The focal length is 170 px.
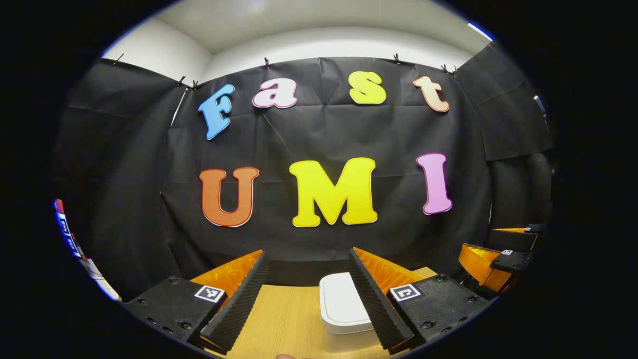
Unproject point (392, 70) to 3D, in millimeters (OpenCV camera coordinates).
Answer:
(412, -669, 680)

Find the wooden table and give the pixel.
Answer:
(286, 320)

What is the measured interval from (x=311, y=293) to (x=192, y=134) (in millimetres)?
1025

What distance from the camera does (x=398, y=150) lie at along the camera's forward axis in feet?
2.16

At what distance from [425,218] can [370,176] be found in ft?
1.06

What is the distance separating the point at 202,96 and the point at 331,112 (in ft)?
2.40

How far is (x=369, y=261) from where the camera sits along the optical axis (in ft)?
0.39

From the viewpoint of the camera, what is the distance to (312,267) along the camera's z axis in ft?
2.03

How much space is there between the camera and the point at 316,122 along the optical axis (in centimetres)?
68.8

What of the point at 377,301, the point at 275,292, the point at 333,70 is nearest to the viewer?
the point at 377,301

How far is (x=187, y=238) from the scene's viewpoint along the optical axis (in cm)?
58.5

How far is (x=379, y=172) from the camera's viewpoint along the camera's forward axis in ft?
2.16

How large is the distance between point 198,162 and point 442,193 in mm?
1129

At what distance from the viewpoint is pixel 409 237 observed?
1.995 ft

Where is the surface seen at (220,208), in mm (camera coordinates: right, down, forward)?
(-421, 145, 633)

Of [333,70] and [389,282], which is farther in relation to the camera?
[333,70]

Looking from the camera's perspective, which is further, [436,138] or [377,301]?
[436,138]

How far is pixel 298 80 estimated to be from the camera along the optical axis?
70.0cm
